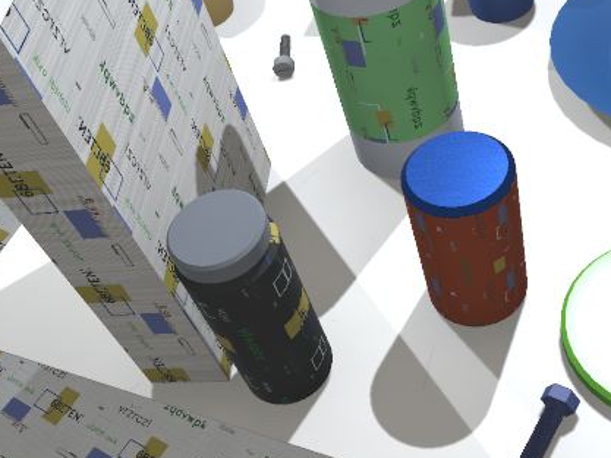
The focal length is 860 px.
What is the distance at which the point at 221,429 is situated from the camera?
4.586 feet

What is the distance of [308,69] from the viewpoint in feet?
2.515

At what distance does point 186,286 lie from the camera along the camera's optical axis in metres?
0.466

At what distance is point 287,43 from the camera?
777 mm

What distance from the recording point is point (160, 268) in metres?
0.490

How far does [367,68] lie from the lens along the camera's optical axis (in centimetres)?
57.3

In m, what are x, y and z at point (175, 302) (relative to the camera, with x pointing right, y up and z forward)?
(-0.077, -0.043, 0.508)

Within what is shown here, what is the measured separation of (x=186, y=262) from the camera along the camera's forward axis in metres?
0.450

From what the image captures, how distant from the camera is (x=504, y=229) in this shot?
0.488 meters

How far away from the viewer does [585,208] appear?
0.595m
